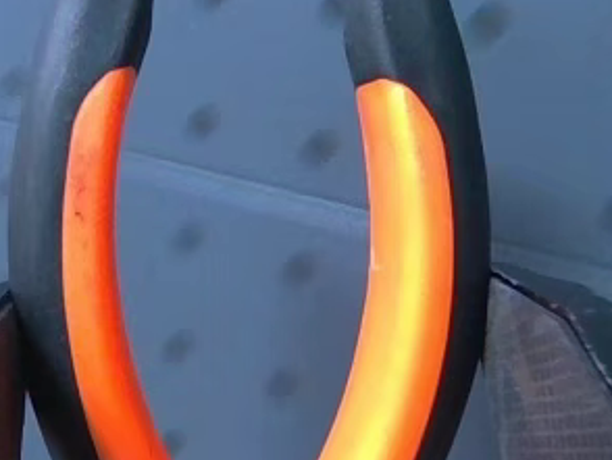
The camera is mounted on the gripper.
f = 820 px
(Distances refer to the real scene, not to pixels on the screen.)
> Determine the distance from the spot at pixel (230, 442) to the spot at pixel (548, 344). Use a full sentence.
The Euclidean distance from the spot at pixel (230, 442) to the spot at pixel (548, 344) measures 9.6 cm.
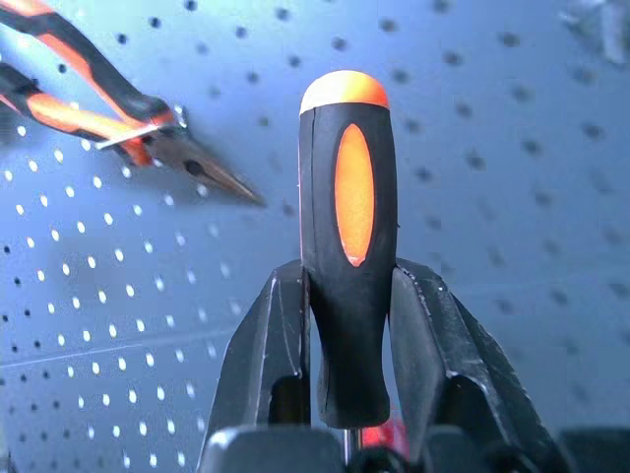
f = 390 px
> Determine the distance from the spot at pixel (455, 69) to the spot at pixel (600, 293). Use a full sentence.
The Euclidean distance from the spot at pixel (455, 69) to the spot at pixel (600, 293) measures 11.7 cm.
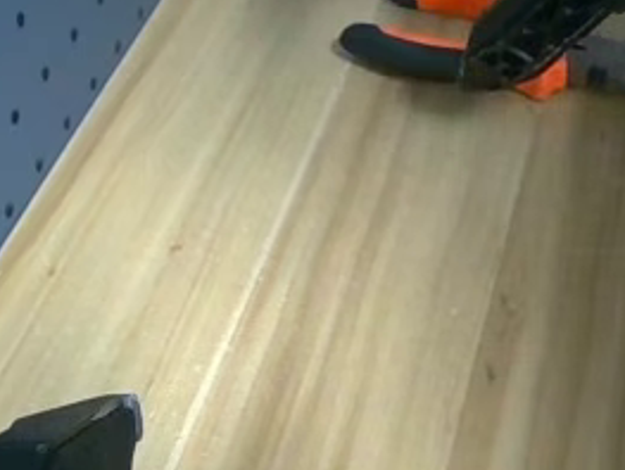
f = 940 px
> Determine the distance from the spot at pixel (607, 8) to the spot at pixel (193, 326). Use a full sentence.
The Euclidean distance from the spot at pixel (607, 8) to the spot at pixel (193, 326) measures 16.3 cm.
